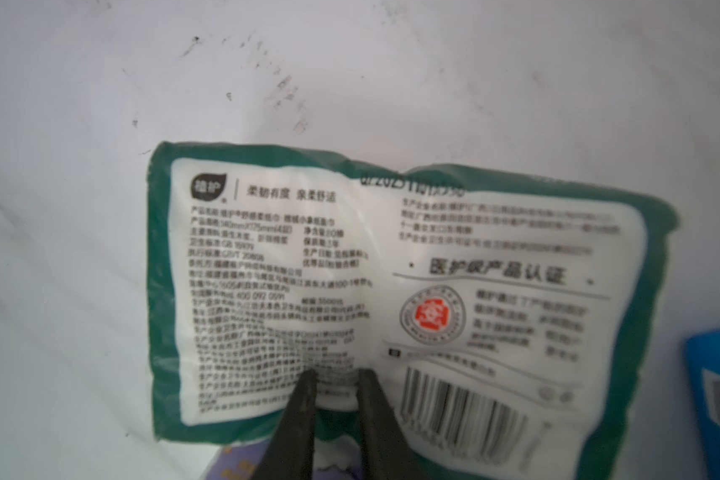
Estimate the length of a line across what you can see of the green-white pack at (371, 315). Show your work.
True size ≈ 13.2 cm
Endpoints: (147, 282), (643, 356)
Apparent size = √((643 − 147)² + (356 − 282)²) = 501 px
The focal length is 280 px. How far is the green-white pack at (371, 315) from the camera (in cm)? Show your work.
Distance = focal length × true size ÷ apparent size = 280 × 13.2 ÷ 501 = 7.4 cm
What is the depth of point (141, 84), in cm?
13.3
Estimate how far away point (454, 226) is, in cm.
7.2
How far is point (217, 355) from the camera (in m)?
0.079
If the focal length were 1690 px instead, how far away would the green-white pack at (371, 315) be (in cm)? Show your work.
Distance = focal length × true size ÷ apparent size = 1690 × 13.2 ÷ 501 = 44.5 cm
